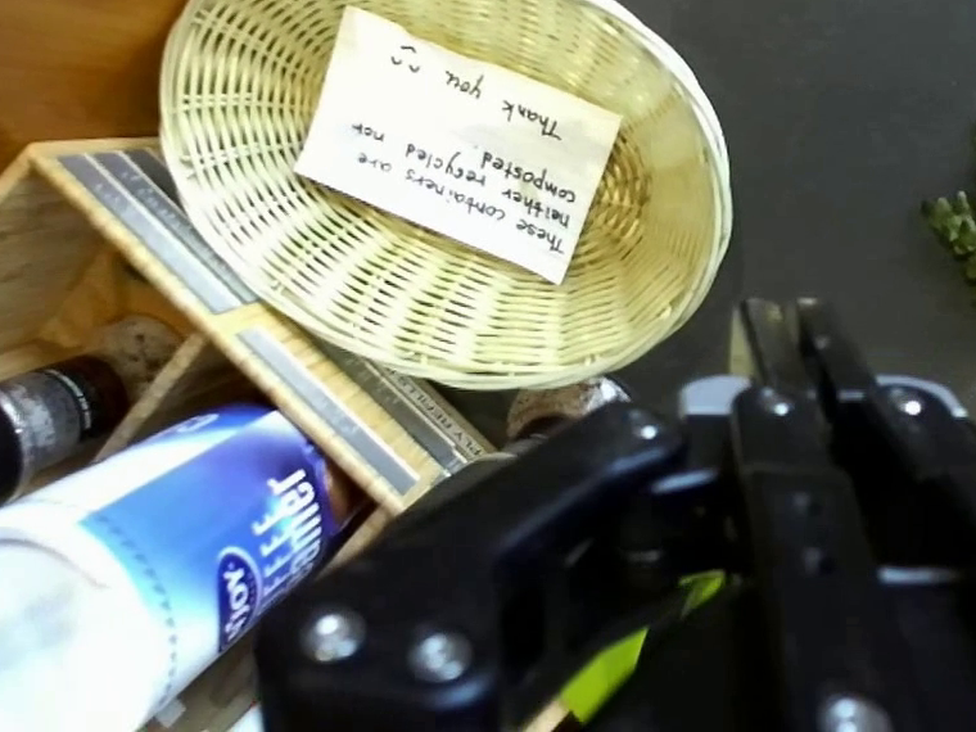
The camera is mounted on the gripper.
The note at 462,145 — how wide is it in reality? Tell me briefly. My estimate is 0.076m.
Tell me how long the note at 462,145 is, end to end. Tell me briefly. 0.127m end to end.
the depth at the basket? Tell me briefly. Looks like 0.403m.
Can you estimate how far the basket at 406,297 is from the note at 462,145? Tell me briefly. My estimate is 0.070m.
What's the z-distance of the wooden organizer from the camera? Tell me briefly. Estimated at 0.440m.
